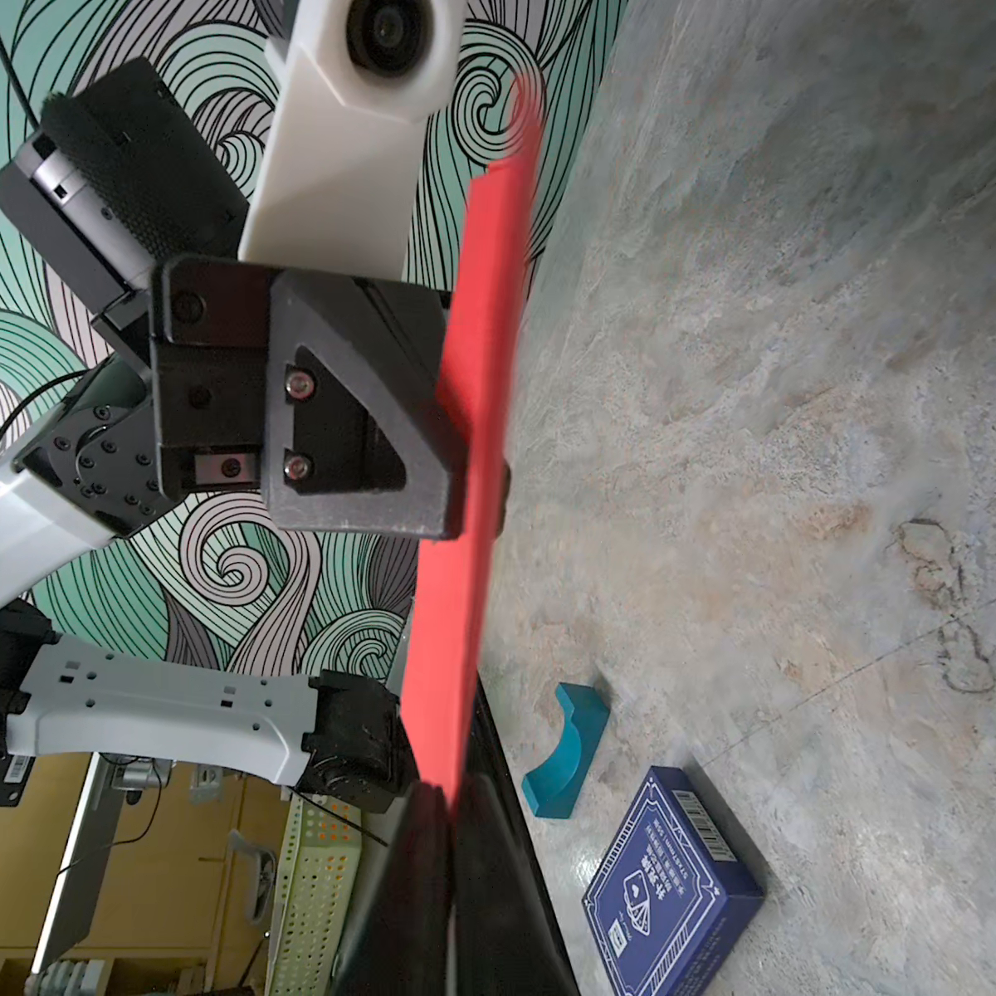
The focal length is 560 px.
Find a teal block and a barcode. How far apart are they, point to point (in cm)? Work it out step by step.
Teal block: at (553, 783), depth ≈ 34.9 cm
Barcode: at (691, 807), depth ≈ 24.9 cm
Offset in the image plane ≈ 5.6 cm
Depth offset = 34.9 − 24.9 = 10.0 cm
Distance = √(offset in the image plane² + depth offset²) = √(5.6² + 10.0²) = 11.5 cm
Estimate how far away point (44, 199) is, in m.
0.199
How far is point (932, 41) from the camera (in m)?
0.221
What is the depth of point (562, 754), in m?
0.354
